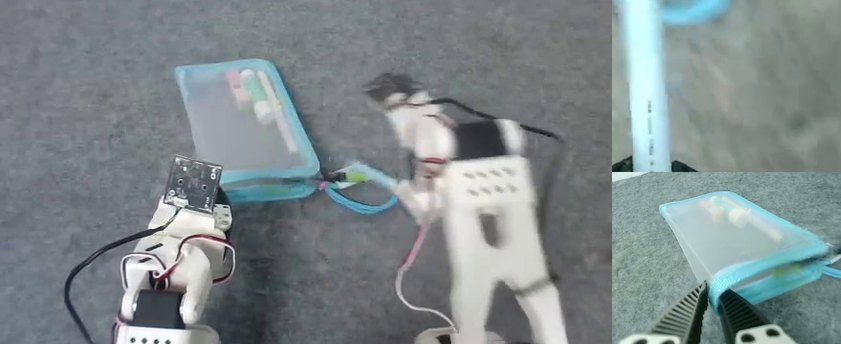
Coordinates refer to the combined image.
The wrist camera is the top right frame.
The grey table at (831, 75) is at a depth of 221 mm.
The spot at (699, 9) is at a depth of 199 mm.
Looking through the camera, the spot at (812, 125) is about 228 mm away.
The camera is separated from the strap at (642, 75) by 120 mm.
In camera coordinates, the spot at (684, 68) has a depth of 208 mm.
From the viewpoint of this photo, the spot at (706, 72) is 211 mm away.
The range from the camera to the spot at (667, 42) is 203 mm.
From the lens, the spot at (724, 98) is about 216 mm away.
